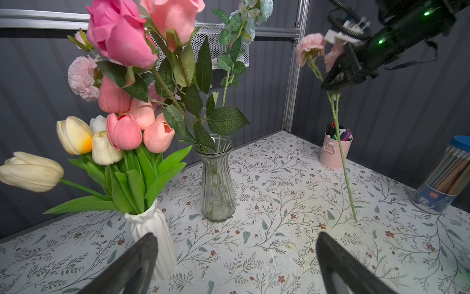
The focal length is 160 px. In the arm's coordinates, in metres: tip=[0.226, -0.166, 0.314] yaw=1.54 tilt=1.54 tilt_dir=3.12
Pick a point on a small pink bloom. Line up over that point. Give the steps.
Small pink bloom: pixel (115, 99)
Going straight down, the gripper lands: below the picture
Error right in the picture: about -0.150 m
Error up in the picture: about 0.148 m
Picture right, in the arm's axes = (cos(yaw), sin(yaw)) = (cos(1.54), sin(1.54)) = (0.031, 1.000)
Picture up, in the arm's axes = (-sin(yaw), cos(yaw)) = (-1.000, 0.031)
Move = error right * picture right + error up * picture up = -0.150 * (0.031, 1.000) + 0.148 * (-1.000, 0.031) = (-0.153, -0.145) m
Goal = tip + move = (0.226, -0.166) + (-0.153, -0.145) = (0.073, -0.311) m
Length of the move = sqrt((-0.153)^2 + (-0.145)^2) = 0.211 m
Lined up to begin with (within 0.02 m)? 0.211 >= 0.02, so no
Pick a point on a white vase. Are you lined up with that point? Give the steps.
White vase: pixel (149, 222)
Going straight down, the gripper lands: below the picture
Error right in the picture: about -0.152 m
Error up in the picture: about 0.129 m
Picture right, in the arm's axes = (cos(yaw), sin(yaw)) = (cos(1.54), sin(1.54)) = (0.031, 1.000)
Picture up, in the arm's axes = (-sin(yaw), cos(yaw)) = (-1.000, 0.031)
Move = error right * picture right + error up * picture up = -0.152 * (0.031, 1.000) + 0.129 * (-1.000, 0.031) = (-0.134, -0.148) m
Goal = tip + move = (0.226, -0.166) + (-0.134, -0.148) = (0.092, -0.314) m
Length of the move = sqrt((-0.134)^2 + (-0.148)^2) = 0.200 m
Lined up (within 0.02 m)? 0.200 >= 0.02, so no
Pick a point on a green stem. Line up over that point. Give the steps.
Green stem: pixel (66, 182)
Going straight down, the gripper lands: below the picture
Error right in the picture: about -0.207 m
Error up in the picture: about 0.096 m
Picture right, in the arm's axes = (cos(yaw), sin(yaw)) = (cos(1.54), sin(1.54)) = (0.031, 1.000)
Picture up, in the arm's axes = (-sin(yaw), cos(yaw)) = (-1.000, 0.031)
Move = error right * picture right + error up * picture up = -0.207 * (0.031, 1.000) + 0.096 * (-1.000, 0.031) = (-0.102, -0.204) m
Goal = tip + move = (0.226, -0.166) + (-0.102, -0.204) = (0.124, -0.370) m
Length of the move = sqrt((-0.102)^2 + (-0.204)^2) = 0.228 m
Lined up to begin with (within 0.02 m)? 0.228 >= 0.02, so no
